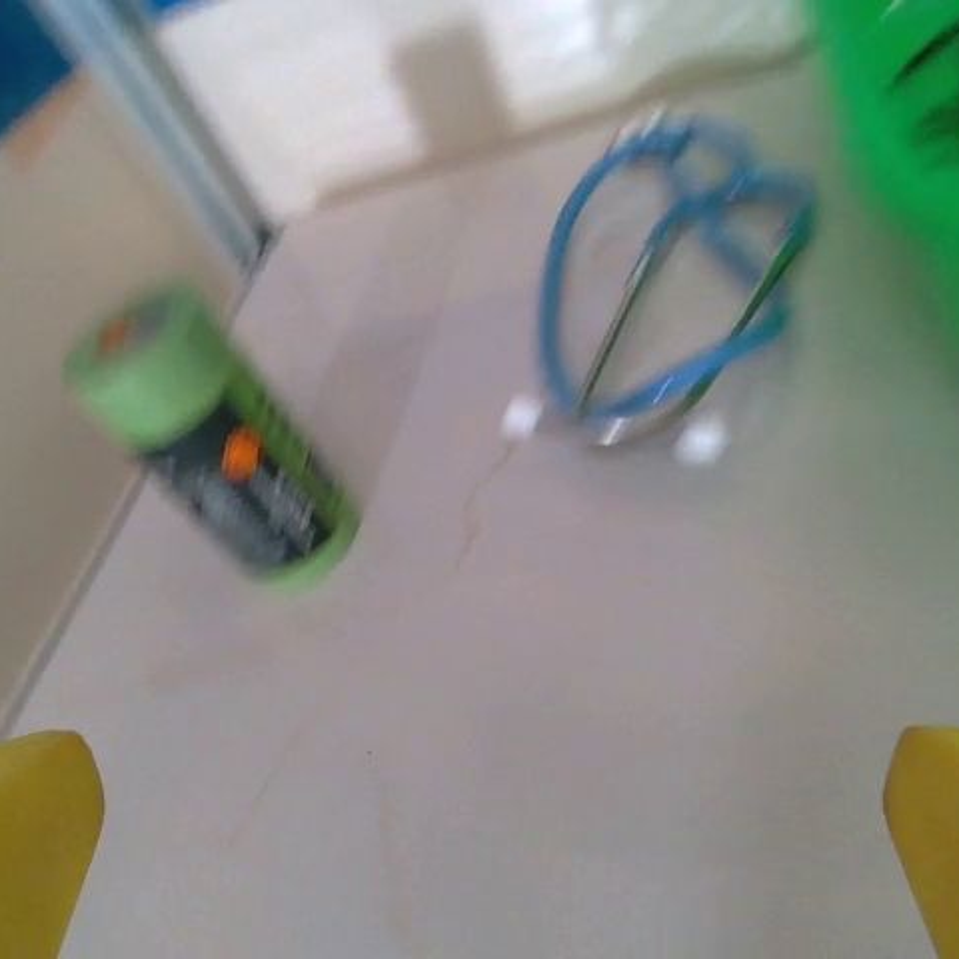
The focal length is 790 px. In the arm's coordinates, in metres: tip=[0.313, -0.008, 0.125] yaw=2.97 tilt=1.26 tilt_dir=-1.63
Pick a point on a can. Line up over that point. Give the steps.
Can: pixel (216, 450)
Going straight down, the gripper lands: below the image
Gap right in the image ~ -0.104 m
Gap up in the image ~ 0.139 m
Image right, in the arm's axes = (cos(yaw), sin(yaw)) = (cos(2.97), sin(2.97)) = (-0.985, 0.171)
Image up, in the arm's axes = (-sin(yaw), cos(yaw)) = (-0.171, -0.985)
Move = gap right * image right + gap up * image up = -0.104 * (-0.985, 0.171) + 0.139 * (-0.171, -0.985) = (0.079, -0.155) m
Target = tip + move = (0.313, -0.008) + (0.079, -0.155) = (0.392, -0.163) m
Distance to move = sqrt(0.079**2 + (-0.155)**2) = 0.174 m
Already lined up (within 0.02 m)? 0.174 >= 0.02, so no
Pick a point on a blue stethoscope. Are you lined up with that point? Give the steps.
Blue stethoscope: pixel (554, 300)
Going straight down, the gripper lands: below the image
Gap right in the image ~ -0.003 m
Gap up in the image ~ 0.257 m
Image right, in the arm's axes = (cos(yaw), sin(yaw)) = (cos(2.97), sin(2.97)) = (-0.985, 0.171)
Image up, in the arm's axes = (-sin(yaw), cos(yaw)) = (-0.171, -0.985)
Move = gap right * image right + gap up * image up = -0.003 * (-0.985, 0.171) + 0.257 * (-0.171, -0.985) = (-0.041, -0.254) m
Target = tip + move = (0.313, -0.008) + (-0.041, -0.254) = (0.272, -0.262) m
Distance to move = sqrt((-0.041)**2 + (-0.254)**2) = 0.257 m
Lined up (within 0.02 m)? 0.257 >= 0.02, so no
